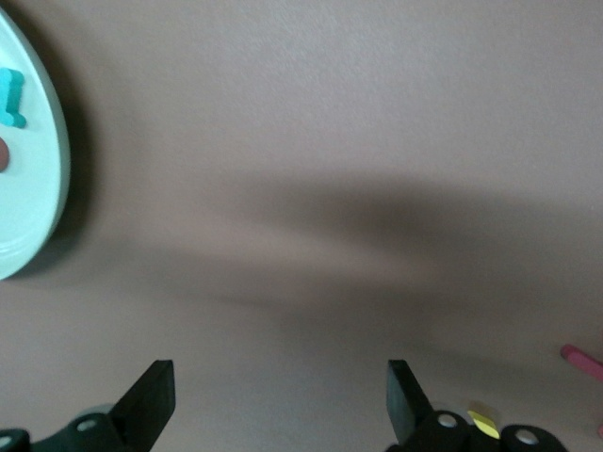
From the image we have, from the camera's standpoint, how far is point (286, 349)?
247 mm

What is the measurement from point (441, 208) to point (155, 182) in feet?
0.565

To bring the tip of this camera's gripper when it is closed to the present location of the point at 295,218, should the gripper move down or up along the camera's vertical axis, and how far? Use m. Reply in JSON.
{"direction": "up", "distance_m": 0.069}

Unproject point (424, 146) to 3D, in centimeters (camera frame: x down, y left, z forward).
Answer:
(-4.5, -6.5, 19.8)

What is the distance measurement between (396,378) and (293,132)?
13.8 centimetres

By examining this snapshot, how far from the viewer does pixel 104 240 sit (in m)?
0.244

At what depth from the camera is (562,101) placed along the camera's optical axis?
182 mm

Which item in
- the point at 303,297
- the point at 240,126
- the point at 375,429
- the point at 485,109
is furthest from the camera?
the point at 375,429

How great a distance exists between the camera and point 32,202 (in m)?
0.233

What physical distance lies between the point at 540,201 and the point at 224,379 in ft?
0.760

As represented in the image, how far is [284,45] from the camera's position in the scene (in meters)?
0.195

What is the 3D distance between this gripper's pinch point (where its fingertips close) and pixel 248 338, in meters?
0.090

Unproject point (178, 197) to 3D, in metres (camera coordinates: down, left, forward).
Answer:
(-0.020, 0.079, 0.228)

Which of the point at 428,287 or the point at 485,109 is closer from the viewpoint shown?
the point at 485,109

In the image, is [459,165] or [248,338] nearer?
[459,165]

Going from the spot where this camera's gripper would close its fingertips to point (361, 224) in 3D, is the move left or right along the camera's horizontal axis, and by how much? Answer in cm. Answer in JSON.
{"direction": "right", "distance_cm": 4.4}

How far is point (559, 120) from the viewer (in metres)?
0.184

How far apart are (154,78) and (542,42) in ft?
0.672

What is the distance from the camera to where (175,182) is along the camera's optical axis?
0.225 meters

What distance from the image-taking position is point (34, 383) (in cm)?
29.2

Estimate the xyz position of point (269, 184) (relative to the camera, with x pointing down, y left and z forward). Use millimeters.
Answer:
(-27, 20, 217)

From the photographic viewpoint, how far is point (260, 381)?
258mm

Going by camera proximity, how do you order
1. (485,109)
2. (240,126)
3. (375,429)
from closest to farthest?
(485,109), (240,126), (375,429)

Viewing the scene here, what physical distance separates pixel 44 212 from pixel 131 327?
0.317ft

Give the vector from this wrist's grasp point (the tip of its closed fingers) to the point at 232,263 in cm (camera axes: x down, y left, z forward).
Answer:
(-4.1, 3.6, 7.1)

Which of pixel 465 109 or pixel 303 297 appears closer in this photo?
pixel 465 109

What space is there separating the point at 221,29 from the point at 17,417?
34.9cm
